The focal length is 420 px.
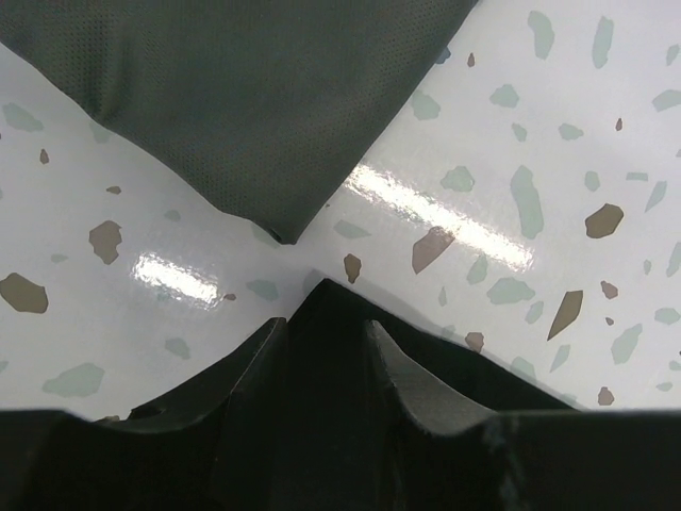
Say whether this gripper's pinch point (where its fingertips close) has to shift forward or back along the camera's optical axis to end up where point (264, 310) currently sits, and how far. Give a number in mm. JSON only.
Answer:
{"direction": "forward", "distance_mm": 26}

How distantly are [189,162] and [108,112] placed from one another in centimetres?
3.0

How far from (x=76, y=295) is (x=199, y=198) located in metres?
0.063

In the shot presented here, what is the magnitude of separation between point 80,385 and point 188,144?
11.5cm

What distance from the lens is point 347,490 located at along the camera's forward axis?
0.194m

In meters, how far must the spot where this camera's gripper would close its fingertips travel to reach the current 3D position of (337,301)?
0.026

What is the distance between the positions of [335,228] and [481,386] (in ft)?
0.321

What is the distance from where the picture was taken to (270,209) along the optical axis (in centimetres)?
14.4

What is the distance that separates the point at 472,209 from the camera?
17.6 centimetres

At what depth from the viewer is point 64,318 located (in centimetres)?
16.5

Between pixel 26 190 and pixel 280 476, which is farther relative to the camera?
pixel 280 476

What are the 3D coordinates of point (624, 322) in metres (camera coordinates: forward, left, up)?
(0.197, -0.133, -0.030)

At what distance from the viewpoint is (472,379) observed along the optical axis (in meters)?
0.186

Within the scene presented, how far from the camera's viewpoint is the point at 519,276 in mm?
185

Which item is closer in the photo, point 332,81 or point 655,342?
point 332,81

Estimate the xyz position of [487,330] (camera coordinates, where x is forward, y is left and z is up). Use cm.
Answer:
(18.9, -6.4, -3.3)

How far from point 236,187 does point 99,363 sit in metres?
0.100

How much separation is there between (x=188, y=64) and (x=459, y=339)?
153mm

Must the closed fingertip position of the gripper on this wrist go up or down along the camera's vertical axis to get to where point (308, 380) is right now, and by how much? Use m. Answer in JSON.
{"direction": "down", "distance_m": 0.028}

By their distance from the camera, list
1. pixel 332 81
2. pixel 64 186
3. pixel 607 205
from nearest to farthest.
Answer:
pixel 332 81, pixel 64 186, pixel 607 205

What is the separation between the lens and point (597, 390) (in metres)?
0.203

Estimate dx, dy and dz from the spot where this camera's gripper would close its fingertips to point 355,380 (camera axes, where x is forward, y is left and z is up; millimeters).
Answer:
(34, -12, -29)

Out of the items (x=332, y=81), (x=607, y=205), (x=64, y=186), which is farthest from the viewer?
(x=607, y=205)

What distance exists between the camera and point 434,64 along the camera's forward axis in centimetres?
16.3

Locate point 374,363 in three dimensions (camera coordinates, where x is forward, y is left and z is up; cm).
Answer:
(10.3, -0.7, -2.6)

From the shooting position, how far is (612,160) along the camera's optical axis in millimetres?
179

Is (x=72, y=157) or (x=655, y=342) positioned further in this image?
(x=655, y=342)
